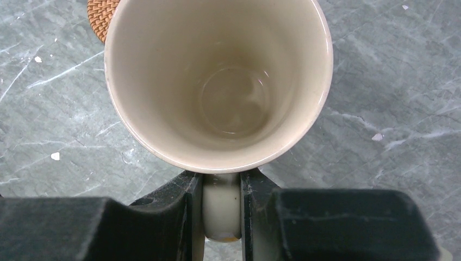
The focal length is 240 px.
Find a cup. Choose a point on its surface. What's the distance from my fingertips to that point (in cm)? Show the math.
Where the fingertips would meet: pixel (225, 159), depth ≈ 14.9 cm
Cup: pixel (218, 65), depth ≈ 20.7 cm
Ahead = object depth - fingertip depth = 20.7 - 14.9 = 5.8 cm
Right of the fingertips ≈ -0.9 cm
Down from the fingertips ≈ -7.5 cm
Total distance = sqrt(ahead^2 + right^2 + down^2) = sqrt(5.8^2 + (-0.9)^2 + (-7.5)^2) = 9.5 cm
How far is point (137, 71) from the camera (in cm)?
10.9
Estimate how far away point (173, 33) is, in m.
0.13
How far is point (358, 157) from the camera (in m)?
0.23
